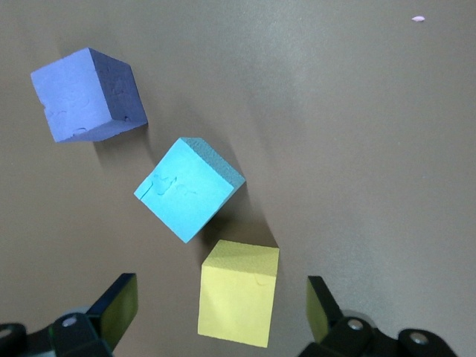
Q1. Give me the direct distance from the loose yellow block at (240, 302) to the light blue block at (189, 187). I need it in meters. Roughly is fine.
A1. 0.10 m

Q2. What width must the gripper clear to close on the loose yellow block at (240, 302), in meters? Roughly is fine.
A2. 0.06 m

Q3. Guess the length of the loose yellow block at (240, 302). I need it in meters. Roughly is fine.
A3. 0.08 m

